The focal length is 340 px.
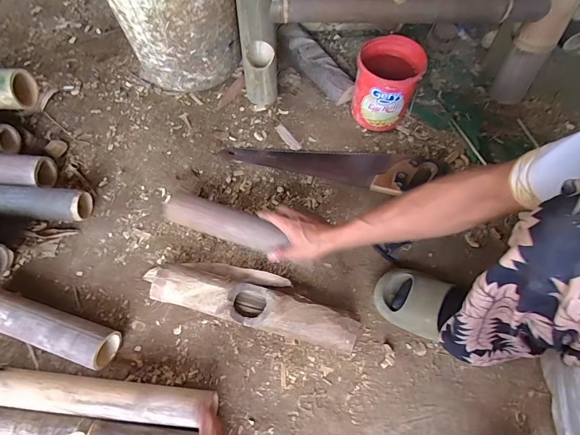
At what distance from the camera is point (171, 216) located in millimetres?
645

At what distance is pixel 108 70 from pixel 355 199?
0.735 meters

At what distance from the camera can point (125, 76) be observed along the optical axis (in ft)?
2.915

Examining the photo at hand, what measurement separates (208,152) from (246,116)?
0.137 metres

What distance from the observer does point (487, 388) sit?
586 millimetres

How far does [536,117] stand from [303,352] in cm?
82.0

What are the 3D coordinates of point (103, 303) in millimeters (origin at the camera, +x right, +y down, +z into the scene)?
(-350, 162, 633)

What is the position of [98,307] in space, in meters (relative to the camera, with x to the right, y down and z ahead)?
(-0.357, 0.168, 0.630)

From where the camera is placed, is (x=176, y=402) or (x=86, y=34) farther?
(x=86, y=34)

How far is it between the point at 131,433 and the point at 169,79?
0.735m

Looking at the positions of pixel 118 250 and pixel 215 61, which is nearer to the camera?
pixel 118 250

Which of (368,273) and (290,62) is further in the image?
(290,62)

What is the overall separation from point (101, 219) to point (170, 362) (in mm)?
331

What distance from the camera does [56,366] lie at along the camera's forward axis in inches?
22.62

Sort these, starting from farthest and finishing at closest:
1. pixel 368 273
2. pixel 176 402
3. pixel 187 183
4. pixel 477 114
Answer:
pixel 477 114 → pixel 187 183 → pixel 368 273 → pixel 176 402

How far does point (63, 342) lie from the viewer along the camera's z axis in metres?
0.543

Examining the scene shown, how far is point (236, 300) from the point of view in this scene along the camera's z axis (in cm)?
62.6

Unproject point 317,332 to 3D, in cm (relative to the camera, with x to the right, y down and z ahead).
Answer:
(4.6, 19.6, 57.3)

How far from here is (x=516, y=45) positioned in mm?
788

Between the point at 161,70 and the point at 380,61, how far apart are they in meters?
0.515

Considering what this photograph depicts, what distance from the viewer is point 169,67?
2.586 ft

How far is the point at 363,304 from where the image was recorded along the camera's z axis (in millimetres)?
647

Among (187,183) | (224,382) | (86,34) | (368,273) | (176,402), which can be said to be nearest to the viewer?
(176,402)
